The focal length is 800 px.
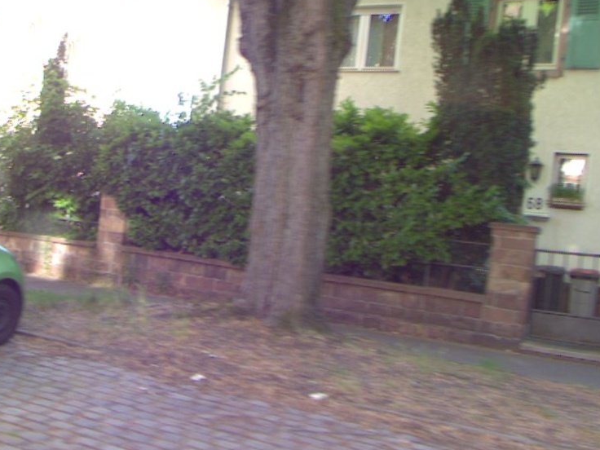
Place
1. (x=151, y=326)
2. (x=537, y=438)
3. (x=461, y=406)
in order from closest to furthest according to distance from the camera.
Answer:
(x=537, y=438)
(x=461, y=406)
(x=151, y=326)

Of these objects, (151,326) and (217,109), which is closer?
(151,326)

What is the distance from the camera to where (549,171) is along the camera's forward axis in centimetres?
1529

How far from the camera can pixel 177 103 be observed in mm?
12988

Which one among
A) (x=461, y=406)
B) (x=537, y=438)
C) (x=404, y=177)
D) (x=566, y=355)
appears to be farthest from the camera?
(x=404, y=177)

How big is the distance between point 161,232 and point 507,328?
542 centimetres

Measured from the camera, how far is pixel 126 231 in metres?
13.6

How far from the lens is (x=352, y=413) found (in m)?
6.60

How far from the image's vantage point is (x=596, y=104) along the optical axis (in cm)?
1512

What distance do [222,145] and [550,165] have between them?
588 centimetres

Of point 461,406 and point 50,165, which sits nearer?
point 461,406

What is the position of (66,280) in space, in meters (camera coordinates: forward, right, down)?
(13.56, -4.05, 0.93)

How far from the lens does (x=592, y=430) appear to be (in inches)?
263

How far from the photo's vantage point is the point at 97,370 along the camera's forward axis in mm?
6835

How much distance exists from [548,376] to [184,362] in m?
4.43

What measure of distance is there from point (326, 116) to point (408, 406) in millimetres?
3275

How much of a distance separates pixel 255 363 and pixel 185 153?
6216 mm

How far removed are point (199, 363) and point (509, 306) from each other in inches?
215

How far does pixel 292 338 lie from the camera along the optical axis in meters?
8.22

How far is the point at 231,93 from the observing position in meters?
17.4

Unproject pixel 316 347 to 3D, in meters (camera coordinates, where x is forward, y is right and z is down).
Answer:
(8.06, 0.14, 1.16)

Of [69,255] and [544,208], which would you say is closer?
[69,255]

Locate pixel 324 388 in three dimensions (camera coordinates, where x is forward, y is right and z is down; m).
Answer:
(7.03, 0.19, 1.35)
